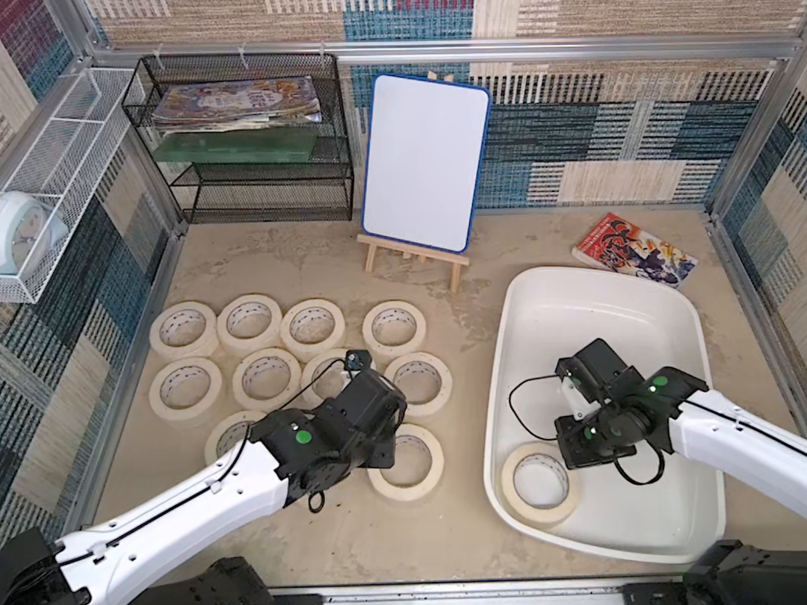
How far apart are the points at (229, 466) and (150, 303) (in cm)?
75.7
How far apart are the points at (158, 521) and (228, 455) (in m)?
0.080
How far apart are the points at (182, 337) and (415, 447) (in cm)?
48.1
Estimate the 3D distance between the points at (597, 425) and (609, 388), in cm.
7.4
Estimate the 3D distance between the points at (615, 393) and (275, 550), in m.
0.529
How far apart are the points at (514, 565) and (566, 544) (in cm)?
11.2
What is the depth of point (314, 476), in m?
0.548
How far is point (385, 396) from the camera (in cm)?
61.9
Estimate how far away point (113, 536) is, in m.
0.445
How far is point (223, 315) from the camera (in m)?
1.034
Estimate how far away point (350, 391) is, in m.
0.618
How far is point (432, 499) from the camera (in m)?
0.844
